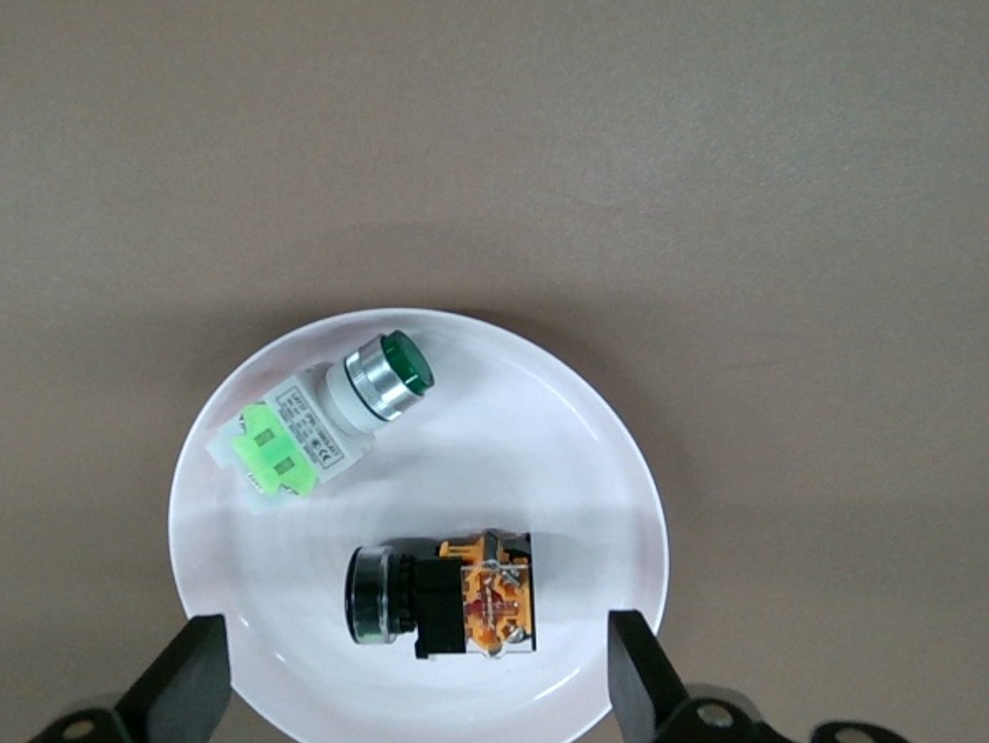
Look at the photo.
- How does the arm need to move the fingertips, in the gripper frame, to reach the green component at (273, 457)? (in centimetres) Leave out the unit. Positive means right and down and forward.
= (-5.2, -3.0, 6.1)
